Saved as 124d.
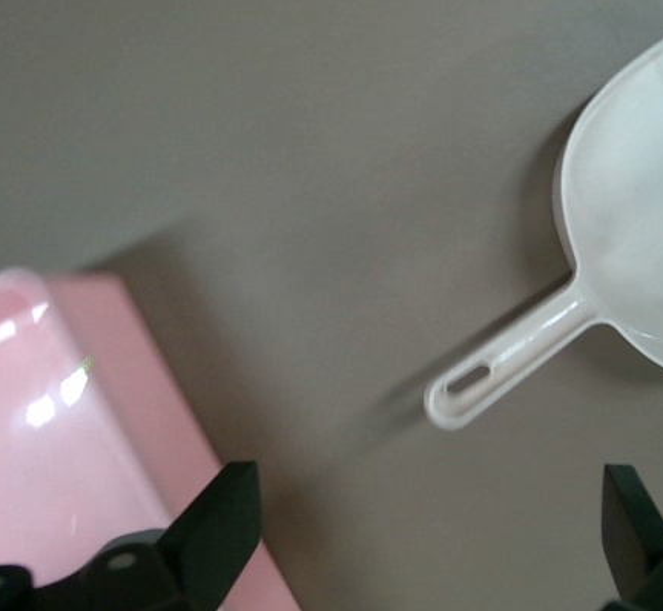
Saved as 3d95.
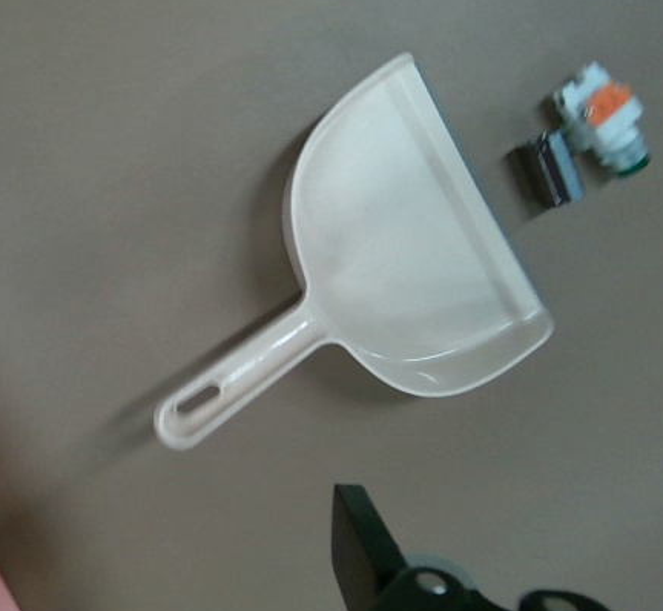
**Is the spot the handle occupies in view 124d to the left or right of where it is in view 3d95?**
right

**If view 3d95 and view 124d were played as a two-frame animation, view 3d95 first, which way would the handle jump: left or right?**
right

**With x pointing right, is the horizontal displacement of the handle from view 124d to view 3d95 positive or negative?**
negative

